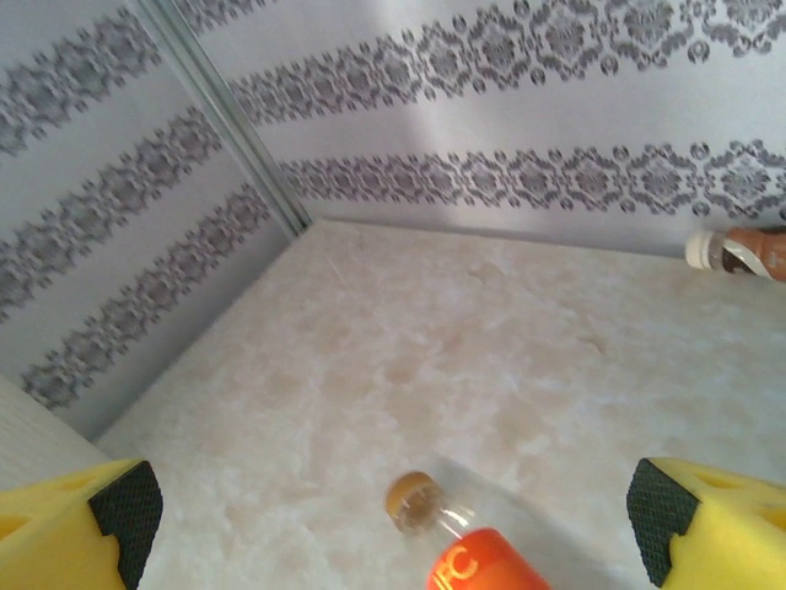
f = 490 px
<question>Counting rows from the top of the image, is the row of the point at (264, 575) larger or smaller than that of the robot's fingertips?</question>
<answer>larger</answer>
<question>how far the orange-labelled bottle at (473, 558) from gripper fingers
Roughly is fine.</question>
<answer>about 21 cm</answer>
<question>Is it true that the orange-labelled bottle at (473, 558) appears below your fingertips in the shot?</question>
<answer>yes</answer>
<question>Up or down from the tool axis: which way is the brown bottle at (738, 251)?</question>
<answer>down</answer>
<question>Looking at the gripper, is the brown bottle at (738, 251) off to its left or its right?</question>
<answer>right</answer>
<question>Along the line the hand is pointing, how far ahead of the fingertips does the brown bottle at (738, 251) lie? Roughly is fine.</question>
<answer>about 28 cm</answer>
